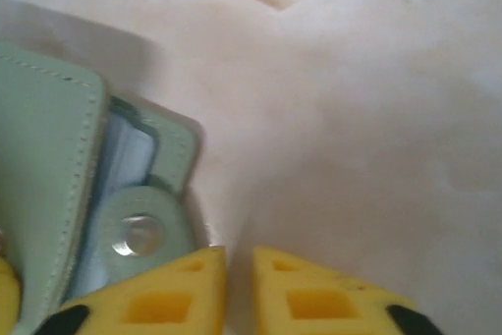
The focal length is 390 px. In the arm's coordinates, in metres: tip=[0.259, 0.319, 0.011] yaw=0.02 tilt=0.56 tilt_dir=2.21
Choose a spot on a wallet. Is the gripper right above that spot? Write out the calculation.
Wallet: pixel (39, 159)
Spot straight below the gripper: (243, 262)
Gap right in the image ≈ -0.047 m
Gap up in the image ≈ 0.026 m
Image right, in the arm's axes = (cos(yaw), sin(yaw)) = (cos(0.02), sin(0.02)) = (1.000, 0.020)
Image up, in the arm's axes = (-sin(yaw), cos(yaw)) = (-0.020, 1.000)
Move = gap right × image right + gap up × image up = -0.047 × (1.000, 0.020) + 0.026 × (-0.020, 1.000) = (-0.048, 0.025) m
Goal = tip + move = (0.259, 0.319) + (-0.048, 0.025) = (0.211, 0.344) m
Distance to move = √((-0.048)² + 0.025²) = 0.054 m
Lined up (within 0.02 m)? 0.054 ≥ 0.02, so no
